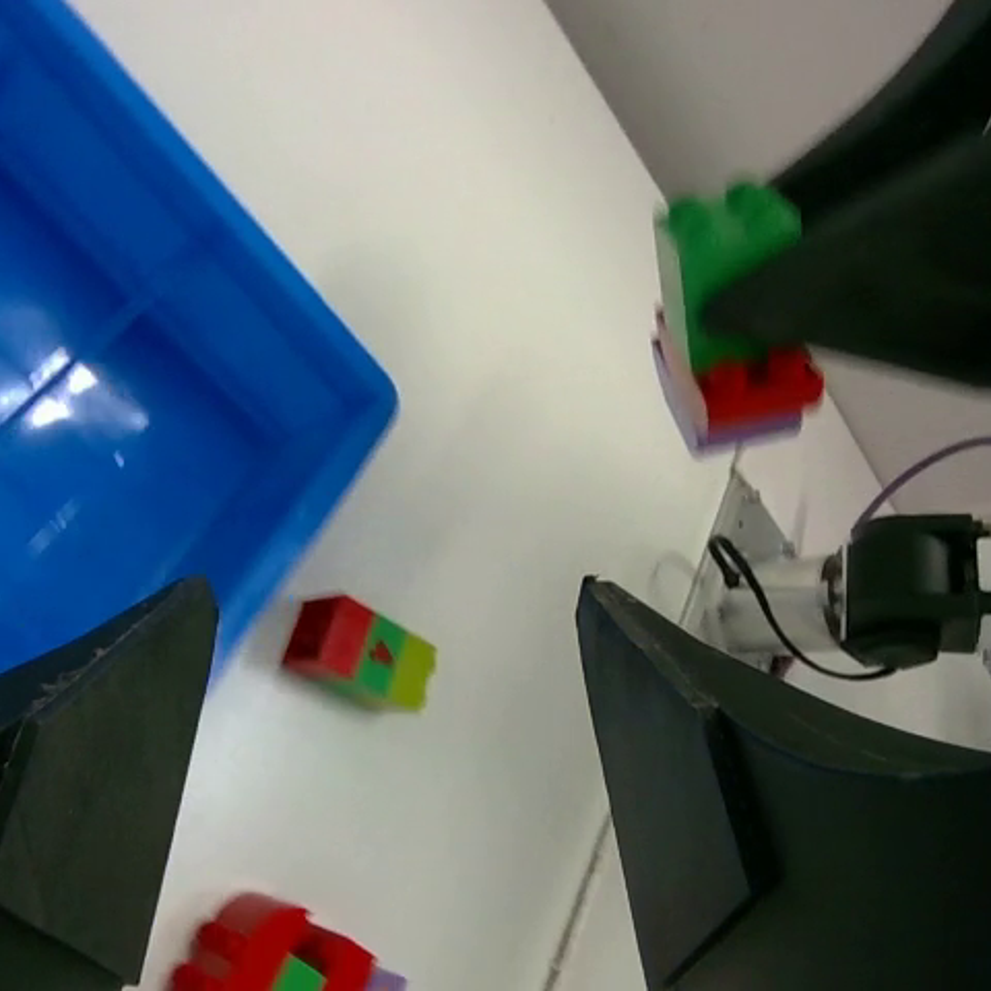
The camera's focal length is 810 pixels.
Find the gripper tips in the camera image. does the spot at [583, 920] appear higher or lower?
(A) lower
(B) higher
(A)
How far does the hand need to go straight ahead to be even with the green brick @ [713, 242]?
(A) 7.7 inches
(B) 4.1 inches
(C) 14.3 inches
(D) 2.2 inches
(B)
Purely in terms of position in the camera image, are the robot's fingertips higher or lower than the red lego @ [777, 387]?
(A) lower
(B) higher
(A)
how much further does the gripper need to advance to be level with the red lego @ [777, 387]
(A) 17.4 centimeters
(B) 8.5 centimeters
(B)
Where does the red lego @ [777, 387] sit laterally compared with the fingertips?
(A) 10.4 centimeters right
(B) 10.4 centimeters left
(A)
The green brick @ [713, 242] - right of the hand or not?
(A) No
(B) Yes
(B)
